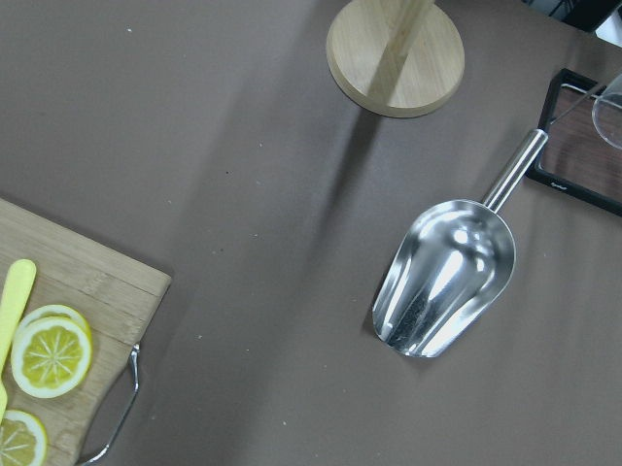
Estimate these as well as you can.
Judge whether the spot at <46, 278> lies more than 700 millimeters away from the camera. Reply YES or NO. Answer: NO
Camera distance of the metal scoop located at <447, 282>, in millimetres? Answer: 402 millimeters
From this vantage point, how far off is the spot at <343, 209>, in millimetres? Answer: 436 millimeters
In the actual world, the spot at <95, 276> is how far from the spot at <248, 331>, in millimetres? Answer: 137 millimeters
